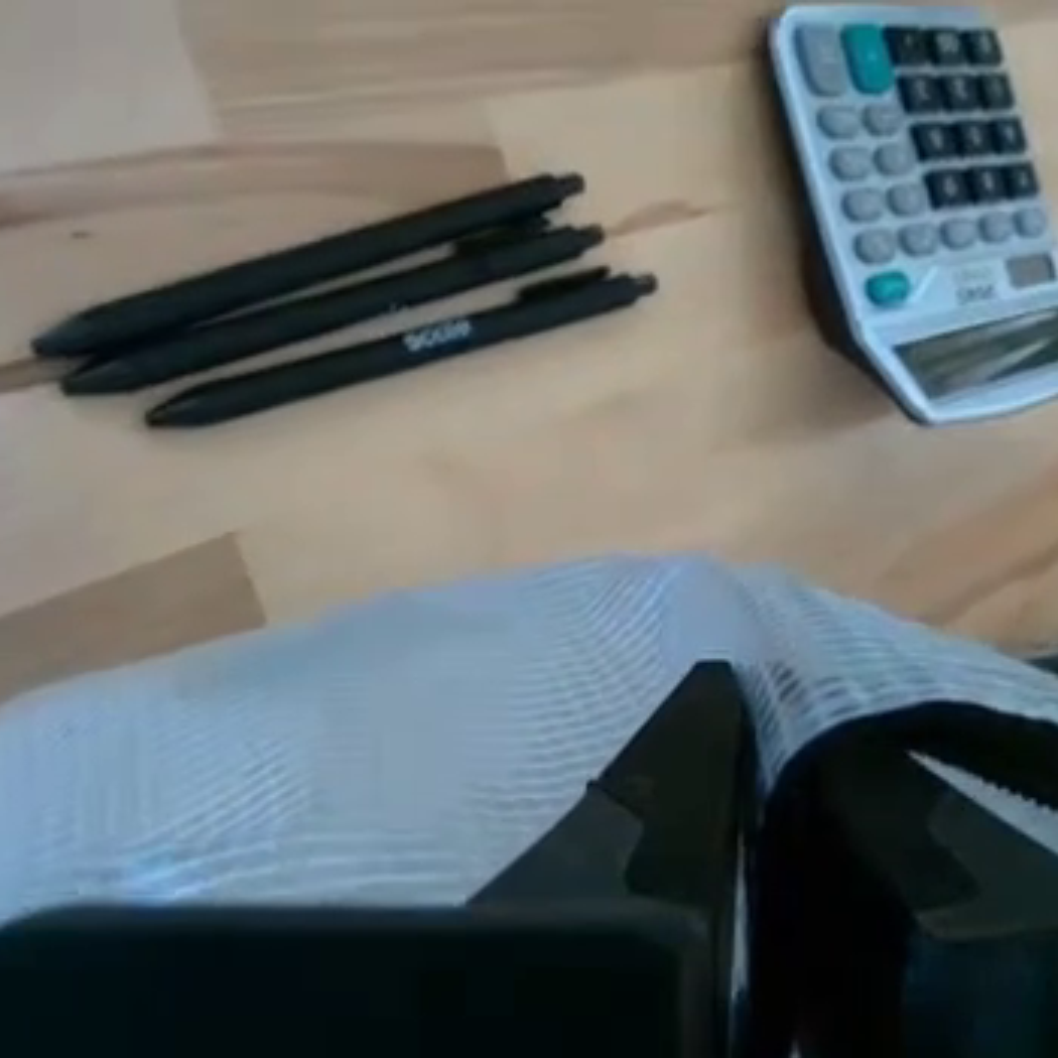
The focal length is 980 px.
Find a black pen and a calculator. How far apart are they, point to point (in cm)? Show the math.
Black pen: at (554, 303), depth ~ 27.4 cm
Calculator: at (944, 300), depth ~ 33.1 cm
Difference in the image plane ~ 12.7 cm
Depth difference = 33.1 - 27.4 = 5.7 cm
Straight-line distance = sqrt(difference in the image plane**2 + depth difference**2) = sqrt(12.7**2 + 5.7**2) = 13.9 cm
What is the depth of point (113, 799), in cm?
20.4
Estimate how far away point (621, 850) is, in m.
0.064
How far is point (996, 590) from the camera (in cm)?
39.5
